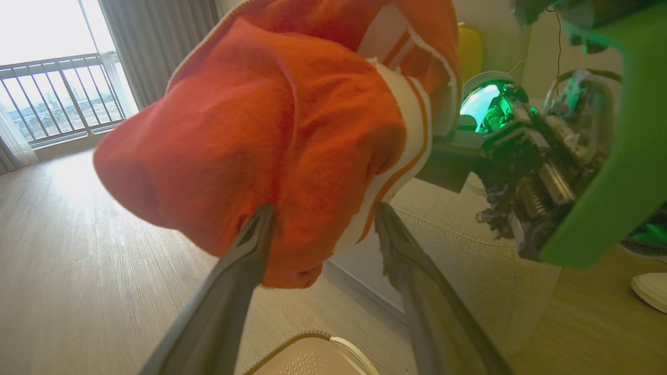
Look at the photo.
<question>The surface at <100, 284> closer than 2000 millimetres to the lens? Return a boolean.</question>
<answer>True</answer>
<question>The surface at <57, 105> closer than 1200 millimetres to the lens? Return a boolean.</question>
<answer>False</answer>
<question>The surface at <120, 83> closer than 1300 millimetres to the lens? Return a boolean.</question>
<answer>False</answer>
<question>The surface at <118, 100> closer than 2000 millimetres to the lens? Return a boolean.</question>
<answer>False</answer>
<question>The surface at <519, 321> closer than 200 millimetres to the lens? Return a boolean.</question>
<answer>False</answer>
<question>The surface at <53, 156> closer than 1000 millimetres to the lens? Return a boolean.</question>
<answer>False</answer>
